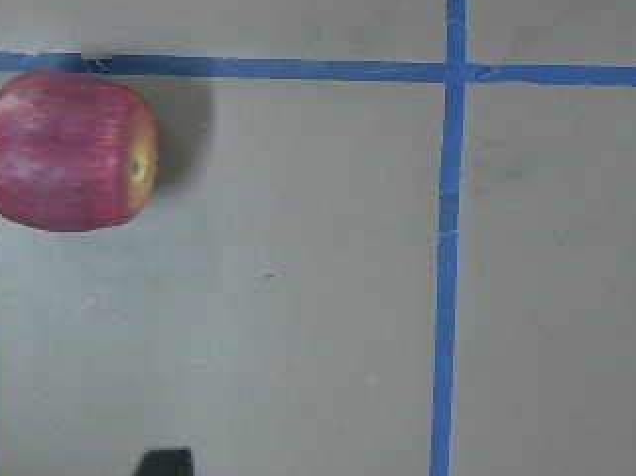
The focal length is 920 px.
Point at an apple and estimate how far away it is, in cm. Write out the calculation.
Position in the image: (69, 160)
Edge pixels: (69, 73), (69, 231)
Size in pixels = 231 - 73 = 158 px
Actual size: about 7.1 cm
Distance = focal length * actual size / size in pixels = 920 * 7.1 / 158 = 41.3 cm
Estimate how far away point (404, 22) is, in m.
0.465
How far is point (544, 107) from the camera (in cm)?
47.1
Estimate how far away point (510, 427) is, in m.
0.492
